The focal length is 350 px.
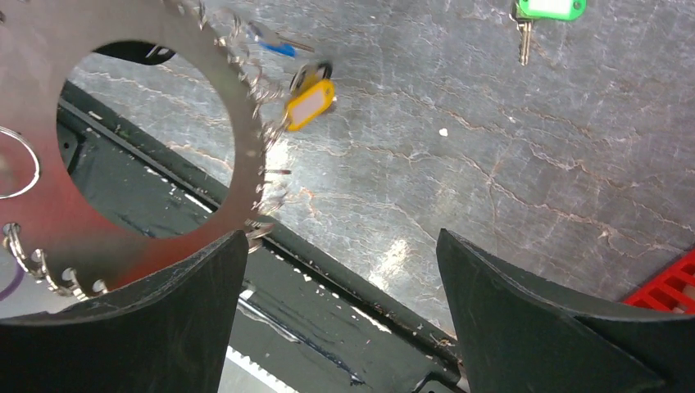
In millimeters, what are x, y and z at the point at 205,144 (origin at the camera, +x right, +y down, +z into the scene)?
(-134, -50, 335)

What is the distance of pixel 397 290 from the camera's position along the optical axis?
32.8 centimetres

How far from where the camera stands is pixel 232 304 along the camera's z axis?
0.13 m

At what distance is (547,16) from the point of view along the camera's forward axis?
0.27 meters

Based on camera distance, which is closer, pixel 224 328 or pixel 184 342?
pixel 184 342

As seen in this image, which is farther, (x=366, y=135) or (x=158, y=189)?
(x=158, y=189)

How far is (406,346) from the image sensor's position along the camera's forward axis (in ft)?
1.10

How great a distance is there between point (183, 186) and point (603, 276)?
15.41 inches

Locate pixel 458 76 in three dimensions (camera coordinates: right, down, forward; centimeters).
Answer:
(9.3, -9.9, 29.0)

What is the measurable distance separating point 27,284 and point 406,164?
1.435 ft

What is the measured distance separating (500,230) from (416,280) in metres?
0.09

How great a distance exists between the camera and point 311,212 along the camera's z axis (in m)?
0.33

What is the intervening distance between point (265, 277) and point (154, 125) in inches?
7.19

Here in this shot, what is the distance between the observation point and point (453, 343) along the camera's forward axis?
0.33 m

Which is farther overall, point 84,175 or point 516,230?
point 84,175

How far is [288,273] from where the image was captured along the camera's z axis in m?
0.34

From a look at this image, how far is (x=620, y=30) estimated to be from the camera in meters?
0.27

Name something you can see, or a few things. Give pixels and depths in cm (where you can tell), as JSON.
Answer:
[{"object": "yellow tag", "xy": [310, 104]}, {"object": "blue-headed key", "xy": [270, 37], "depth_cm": 30.9}, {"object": "green key", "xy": [551, 8]}]
